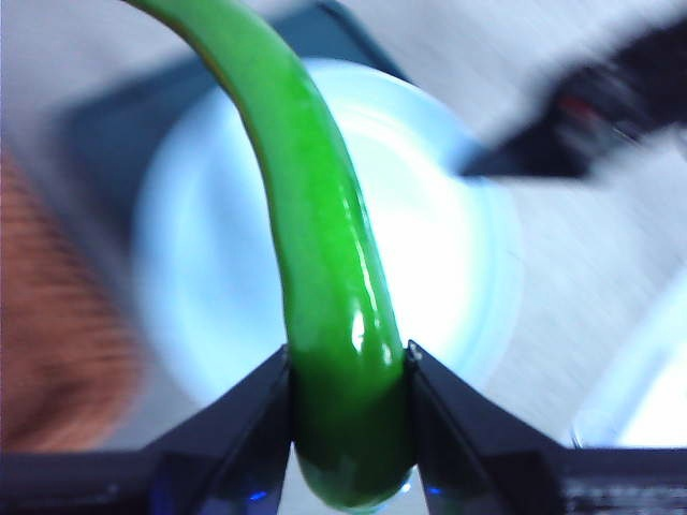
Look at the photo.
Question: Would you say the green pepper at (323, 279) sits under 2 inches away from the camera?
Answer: nope

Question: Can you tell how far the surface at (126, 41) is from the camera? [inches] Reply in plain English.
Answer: Measured from the camera, the surface at (126, 41) is 15.3 inches away.

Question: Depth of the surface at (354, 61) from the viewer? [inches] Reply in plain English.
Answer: From the lens, the surface at (354, 61) is about 17.5 inches away.

